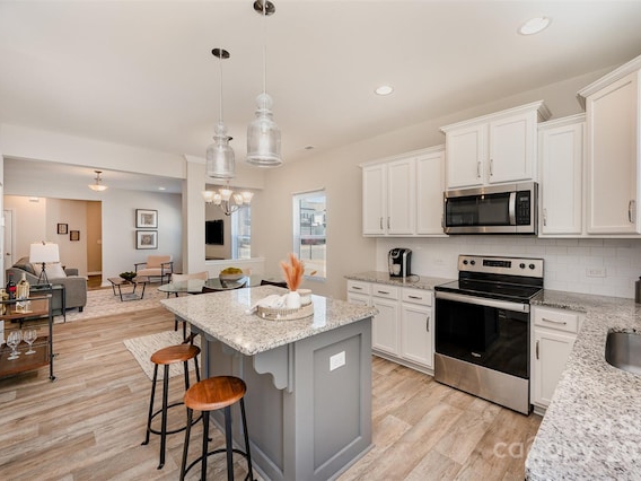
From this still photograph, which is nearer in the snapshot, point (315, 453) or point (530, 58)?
point (315, 453)

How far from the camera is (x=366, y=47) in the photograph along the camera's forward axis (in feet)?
7.22

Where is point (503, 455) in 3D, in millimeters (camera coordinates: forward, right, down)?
(1969, 1194, 1395)

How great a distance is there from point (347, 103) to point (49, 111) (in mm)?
3190

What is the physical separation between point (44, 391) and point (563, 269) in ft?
15.6

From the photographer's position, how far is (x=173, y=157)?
17.0ft

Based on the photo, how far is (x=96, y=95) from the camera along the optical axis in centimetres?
303

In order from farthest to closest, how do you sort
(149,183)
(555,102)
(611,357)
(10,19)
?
1. (149,183)
2. (555,102)
3. (10,19)
4. (611,357)

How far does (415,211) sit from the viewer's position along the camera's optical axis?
11.1 feet

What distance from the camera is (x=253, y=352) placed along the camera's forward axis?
134cm

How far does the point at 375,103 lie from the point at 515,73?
1.23 meters

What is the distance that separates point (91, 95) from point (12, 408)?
2795mm

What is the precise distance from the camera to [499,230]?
2.65m

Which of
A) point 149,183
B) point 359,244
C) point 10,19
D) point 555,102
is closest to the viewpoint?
point 10,19

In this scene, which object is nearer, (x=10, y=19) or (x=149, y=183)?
(x=10, y=19)

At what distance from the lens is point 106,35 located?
2129mm

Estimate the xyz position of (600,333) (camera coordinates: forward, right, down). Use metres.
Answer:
(1.49, 1.40, 0.46)

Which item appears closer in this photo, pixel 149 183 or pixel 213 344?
pixel 213 344

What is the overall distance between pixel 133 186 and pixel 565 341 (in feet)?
31.0

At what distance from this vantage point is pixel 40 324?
498cm

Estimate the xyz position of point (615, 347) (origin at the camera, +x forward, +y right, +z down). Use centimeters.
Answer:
(160, 158, 57)

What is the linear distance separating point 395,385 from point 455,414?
0.61 meters

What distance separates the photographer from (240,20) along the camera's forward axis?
1.96 m
